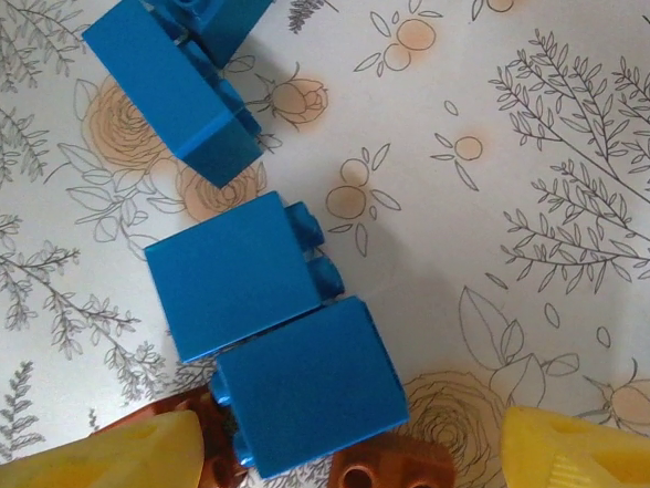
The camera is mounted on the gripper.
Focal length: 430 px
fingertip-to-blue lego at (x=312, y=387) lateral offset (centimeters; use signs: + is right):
-0.9
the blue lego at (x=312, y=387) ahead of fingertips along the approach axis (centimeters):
1.1
